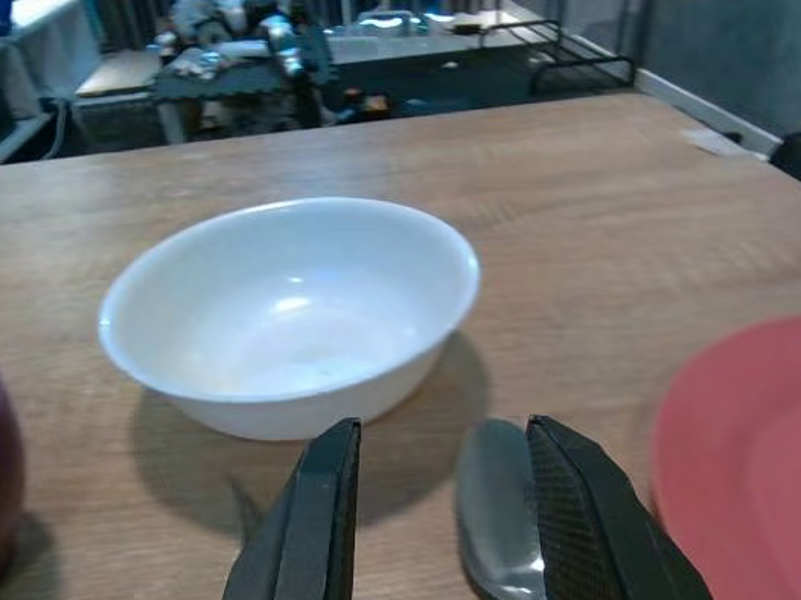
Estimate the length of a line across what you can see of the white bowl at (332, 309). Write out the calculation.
Real span ≈ 13.7 cm
Edges: (116, 363), (478, 273)
Span in pixels = √((478 − 116)² + (363 − 273)²) = 373 px
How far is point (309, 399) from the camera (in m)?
0.20
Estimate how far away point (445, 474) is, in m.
0.23
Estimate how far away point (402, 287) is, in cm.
30.0
